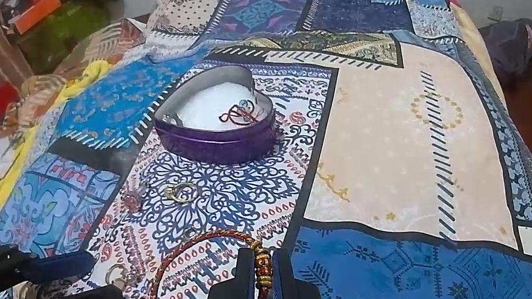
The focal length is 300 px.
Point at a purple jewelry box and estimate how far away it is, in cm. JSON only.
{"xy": [251, 142], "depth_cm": 22.6}
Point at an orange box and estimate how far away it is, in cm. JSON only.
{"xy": [48, 3], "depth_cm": 106.8}
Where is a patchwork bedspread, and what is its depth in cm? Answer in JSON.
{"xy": [406, 197], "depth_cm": 19.1}
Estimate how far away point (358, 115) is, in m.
0.25
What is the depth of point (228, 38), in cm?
48.0
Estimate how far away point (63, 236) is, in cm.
22.6
